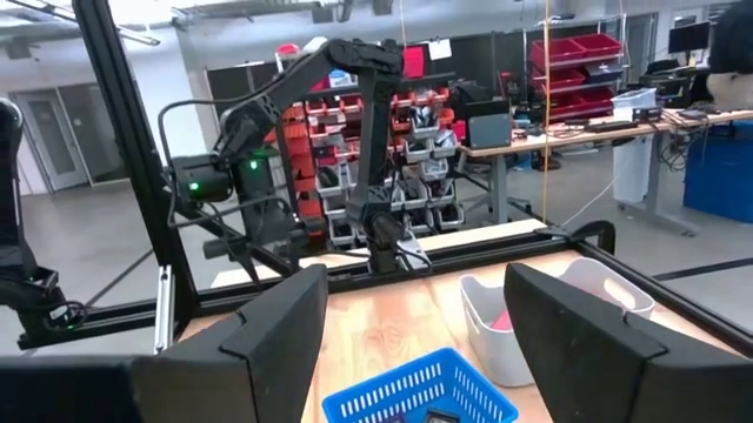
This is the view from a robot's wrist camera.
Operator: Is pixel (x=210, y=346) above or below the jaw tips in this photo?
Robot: Below.
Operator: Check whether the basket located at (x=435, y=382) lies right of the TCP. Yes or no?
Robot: Yes.
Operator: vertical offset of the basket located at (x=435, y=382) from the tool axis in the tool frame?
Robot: Down 26.9 cm.
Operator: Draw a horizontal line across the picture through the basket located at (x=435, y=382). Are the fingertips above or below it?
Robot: Above.
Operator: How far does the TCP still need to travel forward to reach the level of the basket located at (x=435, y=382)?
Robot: 23.1 cm.
